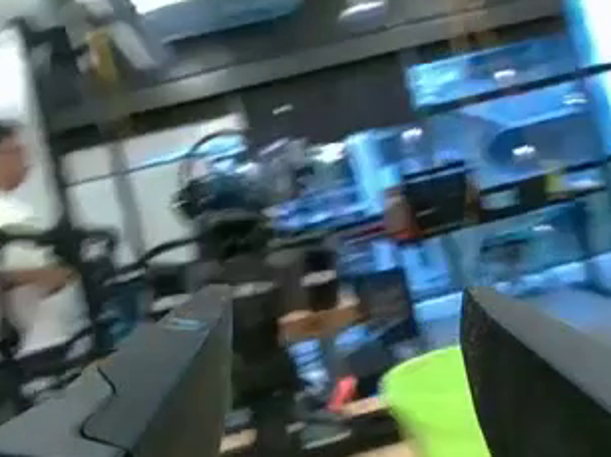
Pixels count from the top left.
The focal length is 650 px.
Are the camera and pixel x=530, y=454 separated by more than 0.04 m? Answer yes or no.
yes
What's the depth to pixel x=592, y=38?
approximately 3.67 m
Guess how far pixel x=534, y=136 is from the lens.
approximately 3.61 m
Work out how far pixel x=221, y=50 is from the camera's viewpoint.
approximately 3.27 m
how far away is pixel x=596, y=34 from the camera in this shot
approximately 3.67 m
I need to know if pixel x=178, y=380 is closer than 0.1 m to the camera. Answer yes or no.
yes
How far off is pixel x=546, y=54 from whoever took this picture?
approximately 3.62 m
